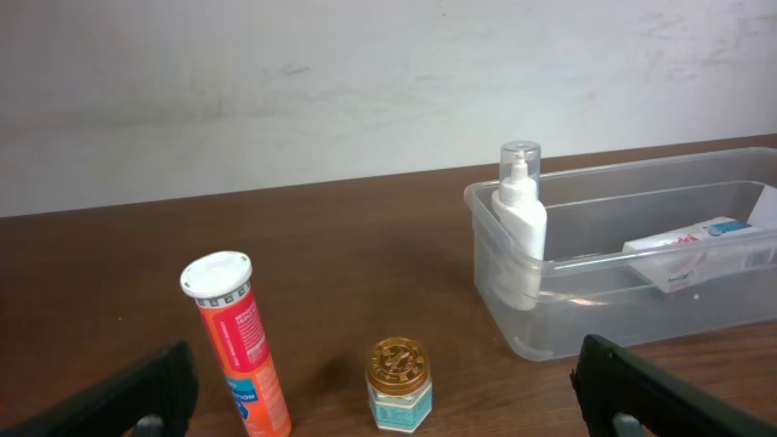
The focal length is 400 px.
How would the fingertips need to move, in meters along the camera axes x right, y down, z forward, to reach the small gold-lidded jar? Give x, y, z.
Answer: (0.006, 0.056, 0.148)
